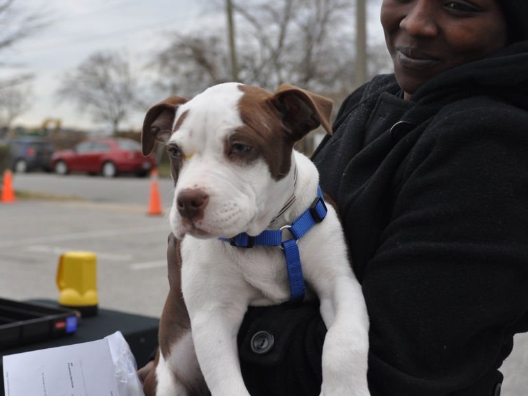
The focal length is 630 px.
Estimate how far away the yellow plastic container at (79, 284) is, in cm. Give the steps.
Edge pixels: (79, 251), (82, 316)
Physical size ≈ 36.5 cm
Size in pixels = √((82 − 79)² + (316 − 251)²) = 65 px
Distance = focal length × physical size ÷ size in pixels = 630 × 36.5 ÷ 65 = 353.8 cm
